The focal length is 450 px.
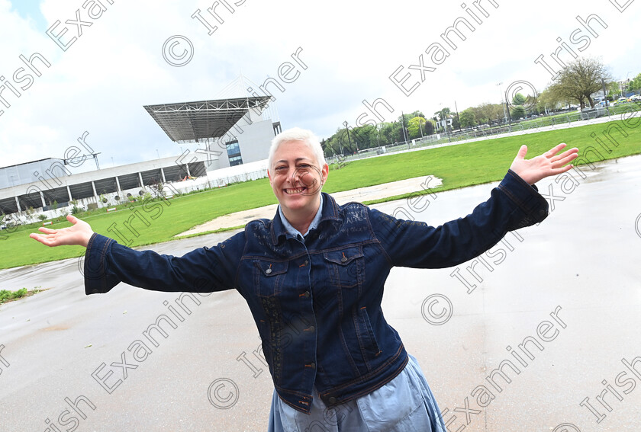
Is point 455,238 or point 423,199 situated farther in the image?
point 423,199

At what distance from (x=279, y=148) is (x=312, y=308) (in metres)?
0.72

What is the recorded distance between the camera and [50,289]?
11078 mm

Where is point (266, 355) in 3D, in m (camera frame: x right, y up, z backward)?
(-0.24, -0.62, -1.99)

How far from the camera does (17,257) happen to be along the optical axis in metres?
22.7

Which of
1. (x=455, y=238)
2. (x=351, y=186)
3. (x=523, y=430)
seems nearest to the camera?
(x=455, y=238)

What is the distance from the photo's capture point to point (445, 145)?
4412cm

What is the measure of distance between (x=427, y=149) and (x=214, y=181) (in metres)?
37.8

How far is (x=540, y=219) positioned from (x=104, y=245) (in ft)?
6.35

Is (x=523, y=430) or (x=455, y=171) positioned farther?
(x=455, y=171)

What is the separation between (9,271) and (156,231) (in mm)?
6233

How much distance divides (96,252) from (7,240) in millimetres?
47949

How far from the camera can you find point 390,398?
1.83 m

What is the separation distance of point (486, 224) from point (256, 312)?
104 centimetres

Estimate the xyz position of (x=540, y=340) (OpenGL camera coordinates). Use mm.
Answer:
(2030, -1154, -4129)

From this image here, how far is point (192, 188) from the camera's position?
7131 cm

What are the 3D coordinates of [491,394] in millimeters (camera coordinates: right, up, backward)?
(1335, -1392, -3490)

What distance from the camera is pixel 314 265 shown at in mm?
1835

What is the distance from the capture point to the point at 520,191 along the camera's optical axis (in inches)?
71.2

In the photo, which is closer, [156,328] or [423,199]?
[156,328]

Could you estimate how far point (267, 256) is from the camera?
1.93m

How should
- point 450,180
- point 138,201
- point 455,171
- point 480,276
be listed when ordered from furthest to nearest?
point 138,201
point 455,171
point 450,180
point 480,276

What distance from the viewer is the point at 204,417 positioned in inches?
151
